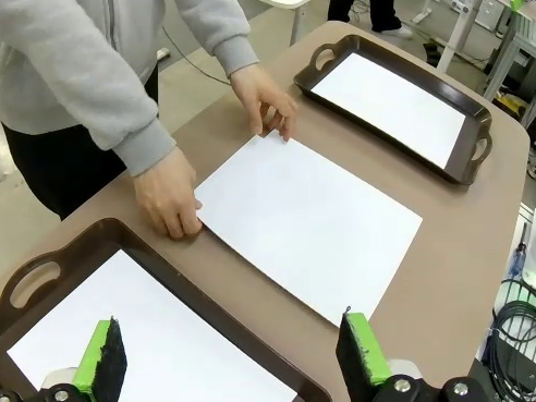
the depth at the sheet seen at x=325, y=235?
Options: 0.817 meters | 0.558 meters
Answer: 0.558 meters
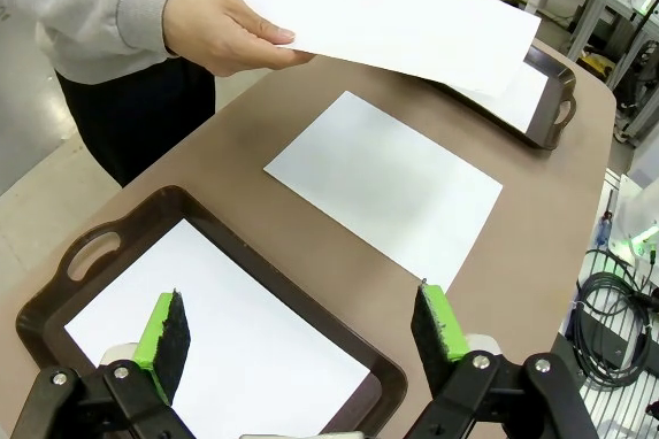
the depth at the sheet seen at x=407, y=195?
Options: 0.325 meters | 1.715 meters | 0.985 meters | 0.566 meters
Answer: 0.566 meters
